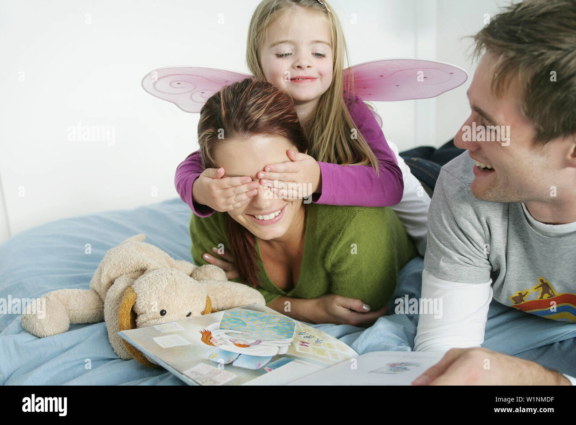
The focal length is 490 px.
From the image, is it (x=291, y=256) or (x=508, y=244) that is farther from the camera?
(x=291, y=256)

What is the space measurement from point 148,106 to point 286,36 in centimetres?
132

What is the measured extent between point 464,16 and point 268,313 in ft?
7.33

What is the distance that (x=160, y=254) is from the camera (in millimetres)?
1177

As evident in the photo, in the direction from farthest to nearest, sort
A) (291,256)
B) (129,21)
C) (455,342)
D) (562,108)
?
(129,21)
(291,256)
(455,342)
(562,108)

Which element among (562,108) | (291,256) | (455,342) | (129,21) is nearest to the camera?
(562,108)

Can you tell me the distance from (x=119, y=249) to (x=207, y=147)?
0.31 metres

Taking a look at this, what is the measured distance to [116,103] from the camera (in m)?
2.37

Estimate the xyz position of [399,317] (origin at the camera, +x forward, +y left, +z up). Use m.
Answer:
(1.16, -0.27, -0.25)

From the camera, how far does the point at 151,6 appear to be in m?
2.34

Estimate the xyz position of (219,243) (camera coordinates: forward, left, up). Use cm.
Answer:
(134, 19, -9)

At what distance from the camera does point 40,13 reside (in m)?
2.15

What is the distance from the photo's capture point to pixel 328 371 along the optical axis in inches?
32.3

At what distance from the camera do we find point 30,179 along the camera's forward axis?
2.28 m

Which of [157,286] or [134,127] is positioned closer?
[157,286]

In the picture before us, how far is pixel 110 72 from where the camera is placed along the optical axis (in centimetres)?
233

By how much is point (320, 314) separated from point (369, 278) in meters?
0.16

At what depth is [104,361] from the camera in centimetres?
103

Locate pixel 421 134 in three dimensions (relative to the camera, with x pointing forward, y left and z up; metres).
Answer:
(2.96, -0.81, 0.48)

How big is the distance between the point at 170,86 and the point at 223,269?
0.56 metres

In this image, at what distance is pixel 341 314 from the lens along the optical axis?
3.84 feet

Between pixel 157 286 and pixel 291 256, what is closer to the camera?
pixel 157 286

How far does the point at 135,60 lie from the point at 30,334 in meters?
1.64
